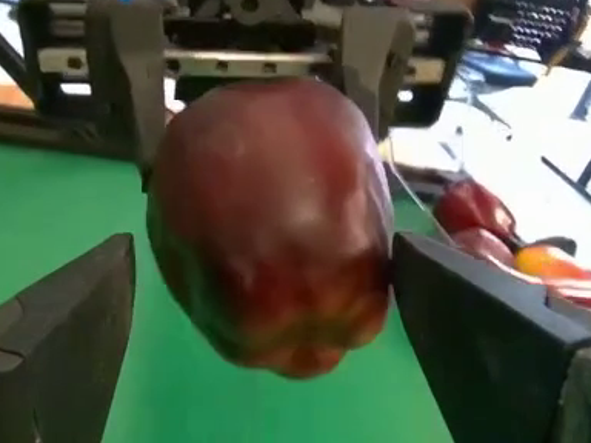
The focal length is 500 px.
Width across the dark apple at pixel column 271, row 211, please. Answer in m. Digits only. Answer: 0.057
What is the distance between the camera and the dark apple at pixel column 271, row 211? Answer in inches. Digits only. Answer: 4.1
